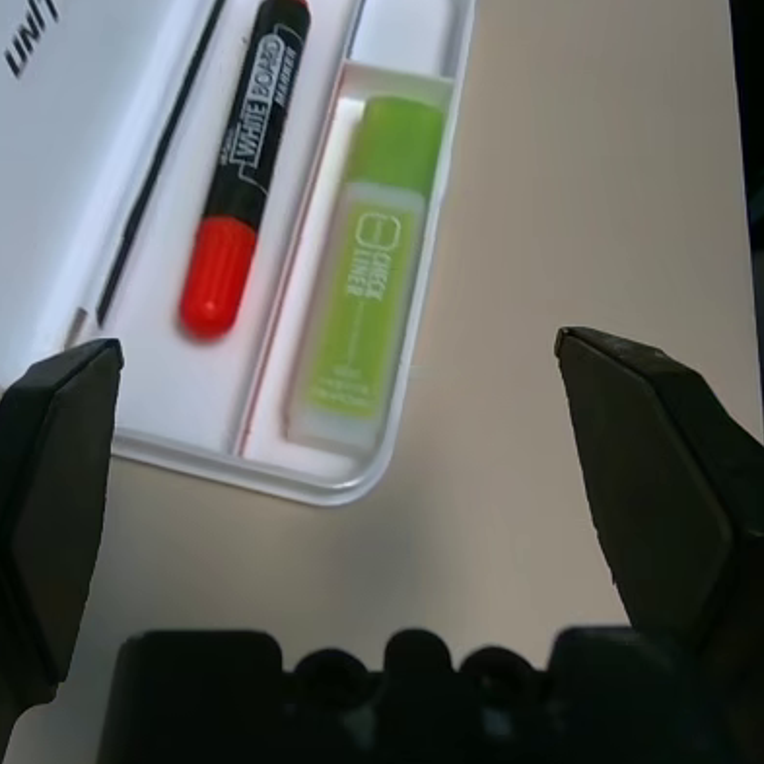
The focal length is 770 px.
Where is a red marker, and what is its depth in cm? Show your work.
Location: (224, 251)
Endpoints: (218, 157), (271, 170)
Apparent span = sqrt((271 - 218)^2 + (170 - 157)^2) = 55 px
Actual span ≈ 1.6 cm
Distance = focal length * actual span / apparent span = 770 * 1.6 / 55 = 22.4 cm
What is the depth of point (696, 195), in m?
0.244
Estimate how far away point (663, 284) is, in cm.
22.9
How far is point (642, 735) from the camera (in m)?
0.056
